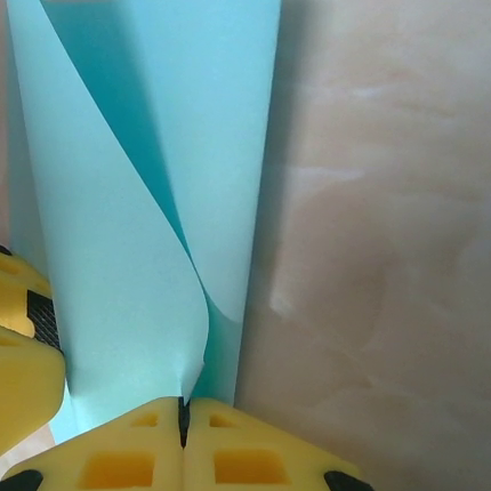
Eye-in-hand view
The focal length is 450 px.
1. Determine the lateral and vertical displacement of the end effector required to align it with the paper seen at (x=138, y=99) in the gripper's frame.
left: 1.0 centimeters; up: 6.0 centimeters
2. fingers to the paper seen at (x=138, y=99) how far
6.9 centimeters
